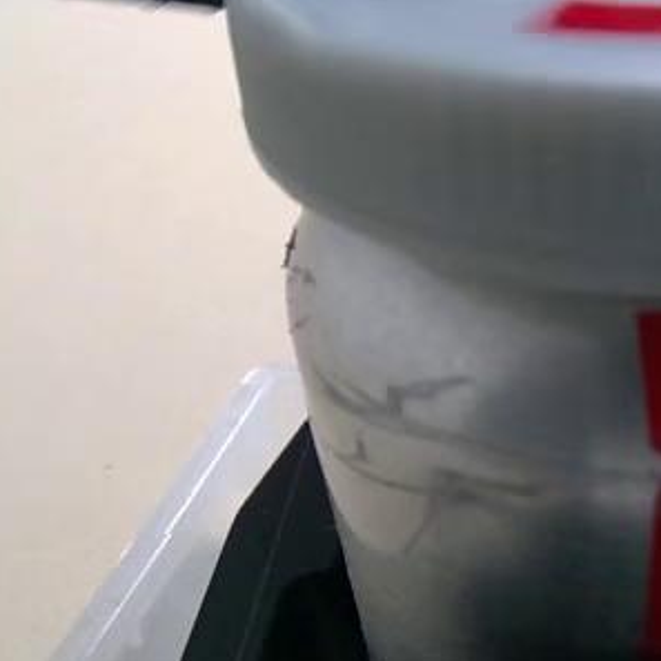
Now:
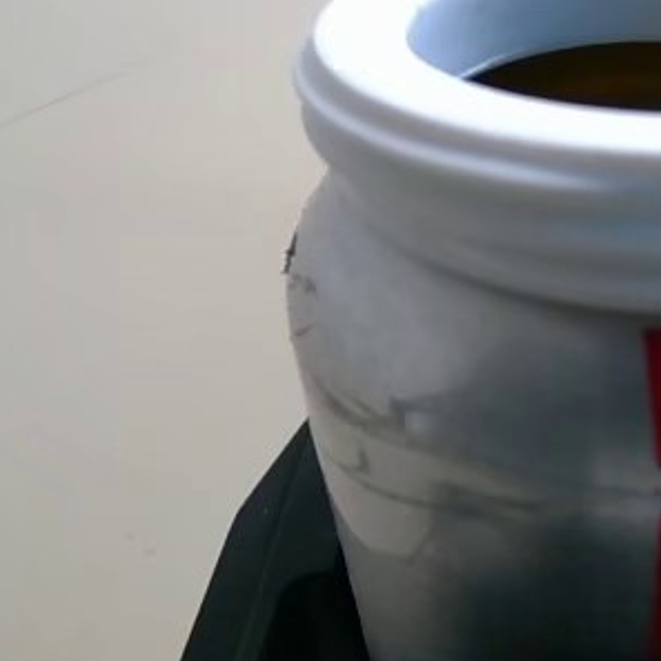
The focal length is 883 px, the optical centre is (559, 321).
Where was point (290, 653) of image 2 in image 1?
on the gripper
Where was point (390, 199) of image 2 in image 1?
moved
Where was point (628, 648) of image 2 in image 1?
on the gripper
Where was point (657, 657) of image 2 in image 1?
on the gripper
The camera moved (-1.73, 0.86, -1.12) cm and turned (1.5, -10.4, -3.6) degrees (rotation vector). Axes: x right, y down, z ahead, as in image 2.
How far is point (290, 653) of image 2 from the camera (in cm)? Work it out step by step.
Same point in image 1: it moves with the camera, so can't triangulate
Depth ≈ 7.6 cm
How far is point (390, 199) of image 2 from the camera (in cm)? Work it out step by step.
Same point in image 1: it moved, so can't triangulate
Depth ≈ 5.7 cm
